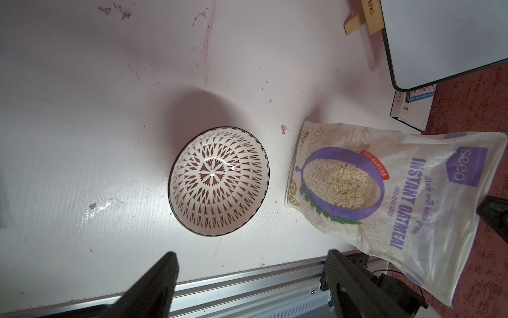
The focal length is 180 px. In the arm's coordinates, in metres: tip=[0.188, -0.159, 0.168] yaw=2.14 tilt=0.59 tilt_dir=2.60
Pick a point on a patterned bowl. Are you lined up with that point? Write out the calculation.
Patterned bowl: at (219, 177)
Going straight down, the gripper lands at: (191, 180)
Gap right in the image ≈ 0.037 m
Gap up in the image ≈ -0.005 m
Image right, in the arm's axes = (cos(yaw), sin(yaw)) = (cos(2.14), sin(2.14)) = (-0.539, 0.842)
Image up, in the arm's axes = (-sin(yaw), cos(yaw)) = (-0.842, -0.539)
Move = gap right × image right + gap up × image up = 0.037 × (-0.539, 0.842) + (-0.005) × (-0.842, -0.539) = (-0.016, 0.034) m
Goal = tip + move = (0.188, -0.159) + (-0.016, 0.034) = (0.172, -0.125) m
Distance to move = √((-0.016)² + 0.034²) = 0.038 m
Lined up (within 0.02 m)? 0.038 ≥ 0.02, so no
